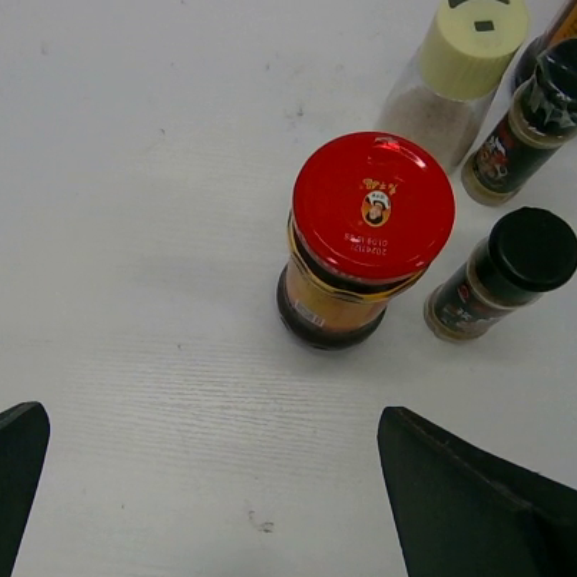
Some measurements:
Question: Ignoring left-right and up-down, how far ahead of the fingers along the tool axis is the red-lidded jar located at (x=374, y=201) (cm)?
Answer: Looks like 10.4 cm.

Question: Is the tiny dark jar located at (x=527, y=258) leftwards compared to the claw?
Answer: no

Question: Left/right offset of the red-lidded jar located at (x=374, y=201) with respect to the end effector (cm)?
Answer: About 6.0 cm right, I think.

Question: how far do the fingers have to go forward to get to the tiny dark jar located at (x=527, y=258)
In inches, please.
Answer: Something like 4.2 in.

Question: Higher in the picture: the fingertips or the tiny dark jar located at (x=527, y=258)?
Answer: The tiny dark jar located at (x=527, y=258) is higher in the picture.

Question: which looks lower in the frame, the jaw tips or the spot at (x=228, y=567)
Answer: The spot at (x=228, y=567) is lower in the frame.

